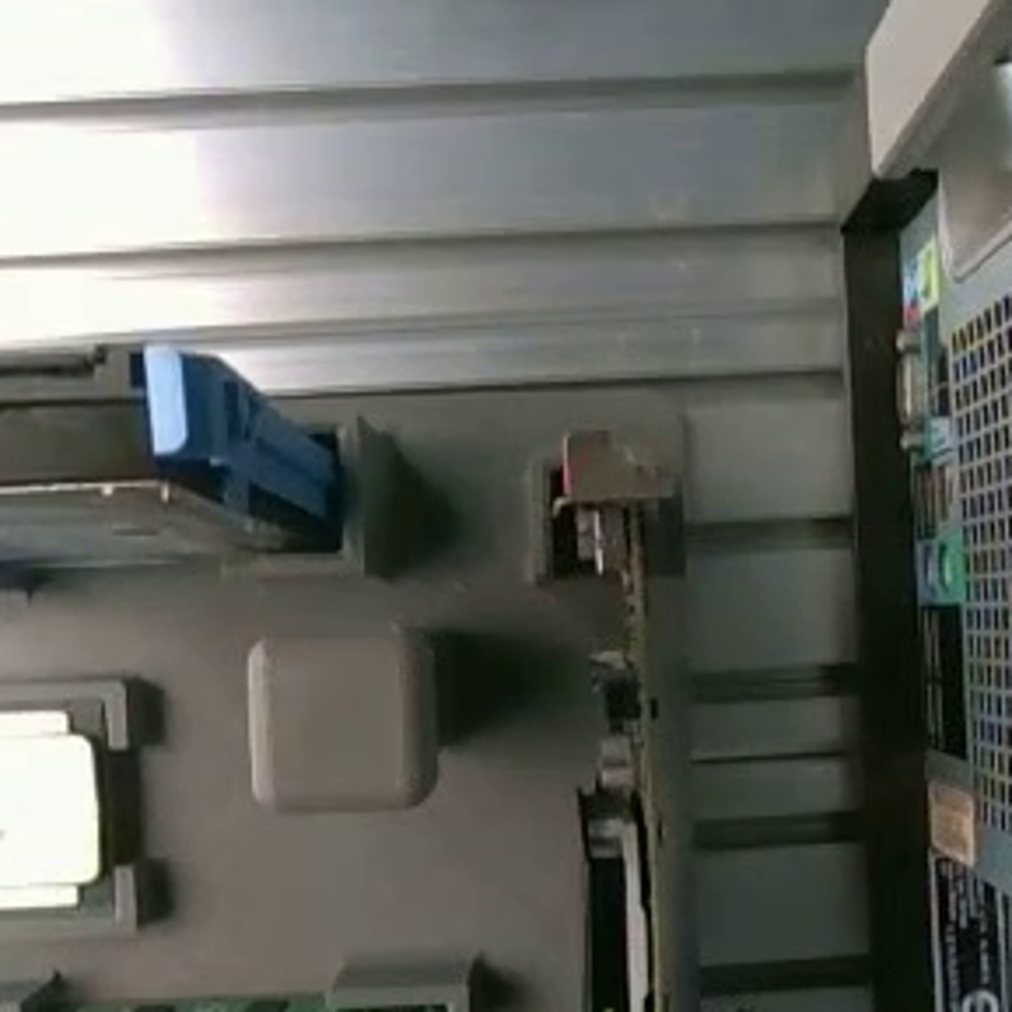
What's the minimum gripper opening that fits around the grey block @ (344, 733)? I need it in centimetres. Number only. 3.0
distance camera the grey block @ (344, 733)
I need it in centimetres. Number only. 22.2
